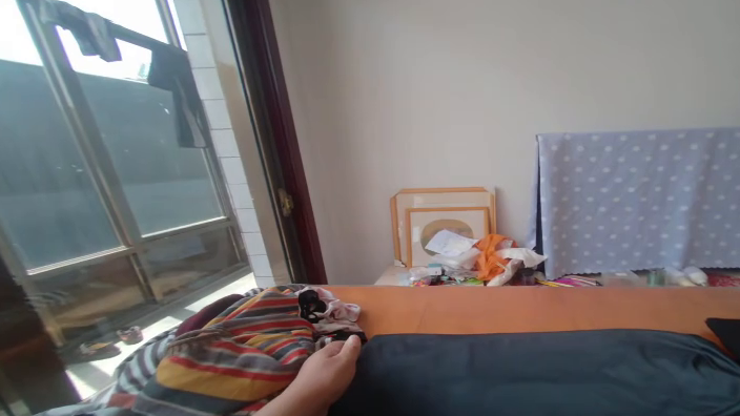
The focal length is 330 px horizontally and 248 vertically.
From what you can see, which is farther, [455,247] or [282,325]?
[455,247]

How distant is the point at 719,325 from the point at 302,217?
1.382 metres

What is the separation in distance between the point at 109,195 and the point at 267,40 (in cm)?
204.7

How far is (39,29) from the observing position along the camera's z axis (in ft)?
7.080

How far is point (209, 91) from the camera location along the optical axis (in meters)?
1.440

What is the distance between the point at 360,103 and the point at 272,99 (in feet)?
1.318

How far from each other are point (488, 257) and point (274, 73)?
116.5 cm

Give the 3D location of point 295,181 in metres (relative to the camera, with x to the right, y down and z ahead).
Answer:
(-0.272, -0.133, 1.460)

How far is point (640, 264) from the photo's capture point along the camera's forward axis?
112.1cm

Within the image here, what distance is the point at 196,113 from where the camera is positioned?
2505 millimetres

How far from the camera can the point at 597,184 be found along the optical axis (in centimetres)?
110.9

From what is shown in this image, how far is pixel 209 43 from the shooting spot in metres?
1.367

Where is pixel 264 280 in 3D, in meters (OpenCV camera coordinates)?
(-0.455, 0.449, 1.668)

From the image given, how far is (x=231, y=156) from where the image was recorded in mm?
1488

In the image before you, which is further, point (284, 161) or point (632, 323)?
point (284, 161)

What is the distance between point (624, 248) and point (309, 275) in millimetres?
1359

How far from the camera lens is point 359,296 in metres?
0.835

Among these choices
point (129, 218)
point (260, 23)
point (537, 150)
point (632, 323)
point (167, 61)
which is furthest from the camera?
point (129, 218)

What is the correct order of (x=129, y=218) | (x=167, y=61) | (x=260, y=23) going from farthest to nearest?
1. (x=129, y=218)
2. (x=167, y=61)
3. (x=260, y=23)

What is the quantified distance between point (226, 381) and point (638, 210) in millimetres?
1390

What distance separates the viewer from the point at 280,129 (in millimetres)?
1396

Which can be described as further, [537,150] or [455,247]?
[455,247]

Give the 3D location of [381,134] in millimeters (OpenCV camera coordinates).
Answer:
(69, -441, 1609)
